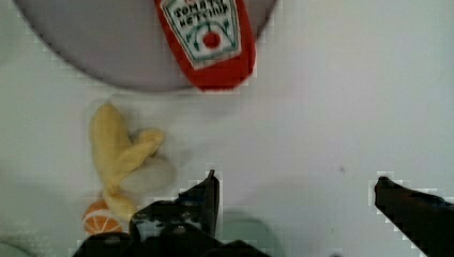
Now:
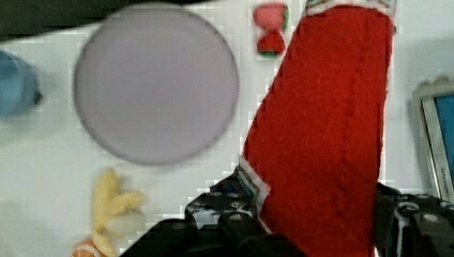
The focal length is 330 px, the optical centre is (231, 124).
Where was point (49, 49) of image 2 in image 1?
out of view
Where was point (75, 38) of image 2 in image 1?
out of view
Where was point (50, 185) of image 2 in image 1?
out of view
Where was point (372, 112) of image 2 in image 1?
moved
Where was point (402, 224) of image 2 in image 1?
on the gripper
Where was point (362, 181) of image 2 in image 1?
moved
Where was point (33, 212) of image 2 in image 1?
out of view
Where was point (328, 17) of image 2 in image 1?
out of view
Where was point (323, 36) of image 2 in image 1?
out of view
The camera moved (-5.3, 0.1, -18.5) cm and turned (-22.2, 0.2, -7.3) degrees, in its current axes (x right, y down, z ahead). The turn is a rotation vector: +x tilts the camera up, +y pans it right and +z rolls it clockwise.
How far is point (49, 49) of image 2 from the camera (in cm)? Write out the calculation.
Match in image 1: out of view, so can't triangulate
Depth ≈ 50.3 cm
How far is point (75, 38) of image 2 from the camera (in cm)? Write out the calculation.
Match in image 1: out of view, so can't triangulate
Depth ≈ 50.0 cm
